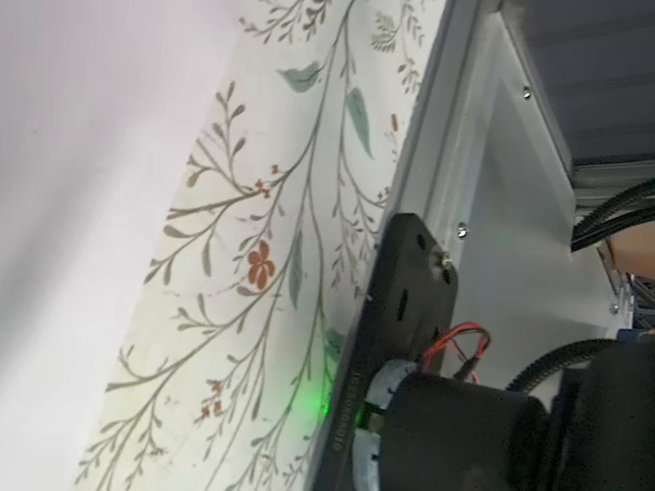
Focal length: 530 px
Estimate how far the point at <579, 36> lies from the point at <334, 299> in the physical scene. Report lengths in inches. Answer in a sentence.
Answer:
The distance of the point at <334, 299> from the point at <579, 36> is about 12.6 inches.
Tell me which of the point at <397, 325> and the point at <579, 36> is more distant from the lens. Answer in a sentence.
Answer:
Comparing the point at <579, 36> and the point at <397, 325>, the more distant object is the point at <579, 36>.
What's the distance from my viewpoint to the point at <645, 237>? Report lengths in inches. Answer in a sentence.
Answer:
The distance from the camera to the point at <645, 237> is 25.9 inches.
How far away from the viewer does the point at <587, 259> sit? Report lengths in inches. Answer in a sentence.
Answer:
Relative to the camera, the point at <587, 259> sits at a depth of 23.8 inches.
